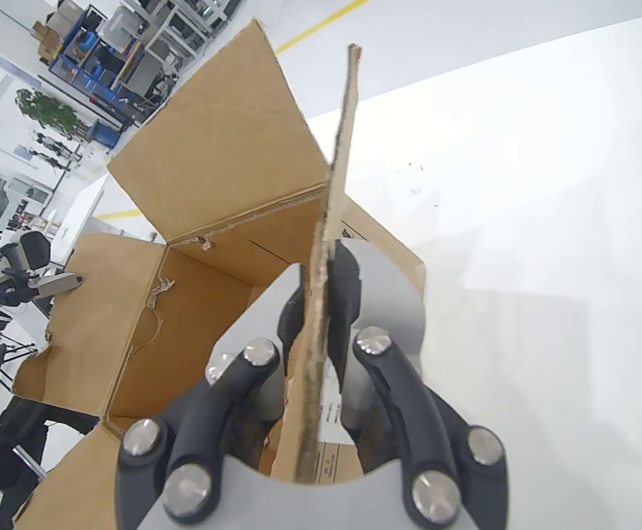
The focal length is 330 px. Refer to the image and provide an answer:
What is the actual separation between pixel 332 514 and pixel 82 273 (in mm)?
481

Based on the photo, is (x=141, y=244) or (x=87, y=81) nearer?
(x=141, y=244)

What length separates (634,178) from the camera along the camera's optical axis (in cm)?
26.1

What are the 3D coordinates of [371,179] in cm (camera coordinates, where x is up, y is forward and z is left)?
(11.8, 46.7, -6.6)

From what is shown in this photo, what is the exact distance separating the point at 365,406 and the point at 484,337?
0.247 metres

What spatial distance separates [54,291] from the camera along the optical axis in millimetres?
396

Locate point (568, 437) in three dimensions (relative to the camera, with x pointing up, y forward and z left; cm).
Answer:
(-12.4, 22.5, -17.7)

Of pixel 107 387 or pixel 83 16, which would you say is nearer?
pixel 107 387

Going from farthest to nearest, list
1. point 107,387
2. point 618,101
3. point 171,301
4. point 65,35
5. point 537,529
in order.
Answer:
point 65,35
point 171,301
point 107,387
point 618,101
point 537,529

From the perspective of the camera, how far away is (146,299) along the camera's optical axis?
0.421 m

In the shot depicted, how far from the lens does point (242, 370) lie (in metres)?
0.081

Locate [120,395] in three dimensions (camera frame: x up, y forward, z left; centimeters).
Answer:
(-16.3, 39.2, 25.0)

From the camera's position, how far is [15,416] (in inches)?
59.75

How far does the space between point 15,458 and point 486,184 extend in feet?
7.147

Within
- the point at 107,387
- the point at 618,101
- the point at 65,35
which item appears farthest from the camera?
the point at 65,35

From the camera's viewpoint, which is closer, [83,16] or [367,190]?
[367,190]

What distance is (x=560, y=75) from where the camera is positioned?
13.39 inches

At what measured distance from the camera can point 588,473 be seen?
21.0 centimetres

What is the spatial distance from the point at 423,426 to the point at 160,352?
44.1 centimetres

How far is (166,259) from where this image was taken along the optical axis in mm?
441

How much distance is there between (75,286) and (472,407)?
0.475 metres

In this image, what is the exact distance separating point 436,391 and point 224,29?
5.349 m

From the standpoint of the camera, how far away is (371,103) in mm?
536
